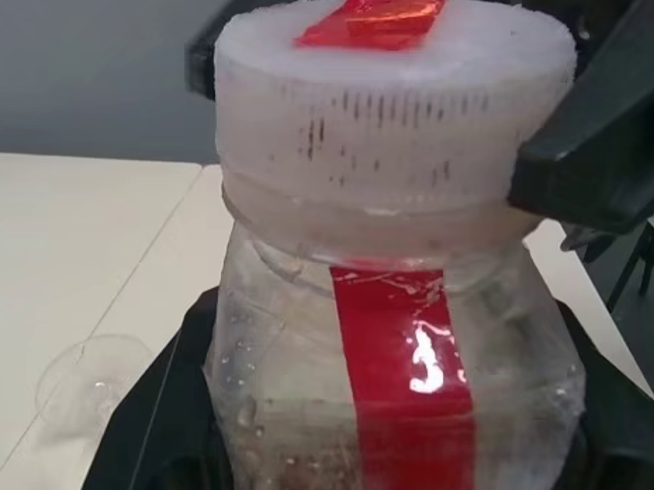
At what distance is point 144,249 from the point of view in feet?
1.624

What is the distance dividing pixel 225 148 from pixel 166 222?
0.493m

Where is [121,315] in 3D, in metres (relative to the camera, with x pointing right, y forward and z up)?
(-0.155, 0.415, -0.053)

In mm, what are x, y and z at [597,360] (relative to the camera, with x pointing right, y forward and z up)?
(33, 68, -14)

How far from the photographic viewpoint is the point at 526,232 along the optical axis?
0.063 metres

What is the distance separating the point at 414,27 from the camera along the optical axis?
6.2cm

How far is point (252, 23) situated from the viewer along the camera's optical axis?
0.068 m

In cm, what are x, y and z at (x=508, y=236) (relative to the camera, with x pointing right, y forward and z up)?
(2.0, 6.1, 0.1)

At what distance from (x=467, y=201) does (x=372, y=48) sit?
19 millimetres

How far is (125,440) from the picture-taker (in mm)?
60

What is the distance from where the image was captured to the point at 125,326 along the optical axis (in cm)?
40.4

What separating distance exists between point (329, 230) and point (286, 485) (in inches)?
1.12

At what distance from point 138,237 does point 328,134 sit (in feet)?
1.603

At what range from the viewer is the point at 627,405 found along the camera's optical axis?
0.206ft

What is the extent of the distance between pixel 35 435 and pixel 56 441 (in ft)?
0.048

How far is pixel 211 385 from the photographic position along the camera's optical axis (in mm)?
64

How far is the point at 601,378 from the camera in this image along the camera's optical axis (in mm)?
65

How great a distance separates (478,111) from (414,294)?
0.78 inches
